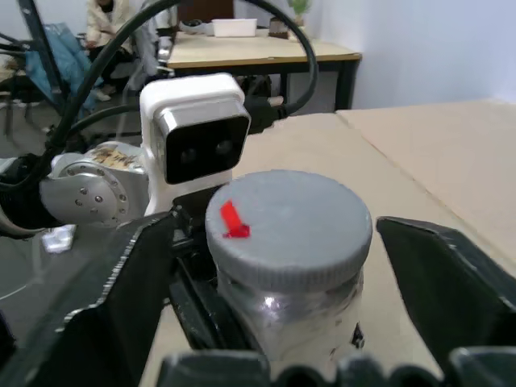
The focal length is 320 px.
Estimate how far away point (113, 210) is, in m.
0.23
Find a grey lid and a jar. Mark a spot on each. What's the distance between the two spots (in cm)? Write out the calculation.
Grey lid: pixel (307, 245), depth ≈ 8.2 cm
Jar: pixel (291, 278), depth ≈ 7.6 cm
Gap across the image ≈ 0.9 cm
Depth gap = 8.2 − 7.6 = 0.6 cm
Straight-line distance = √(gap across the image² + depth gap²) = √(0.9² + 0.6²) = 1.1 cm
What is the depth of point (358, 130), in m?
0.60
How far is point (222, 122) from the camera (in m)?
0.14
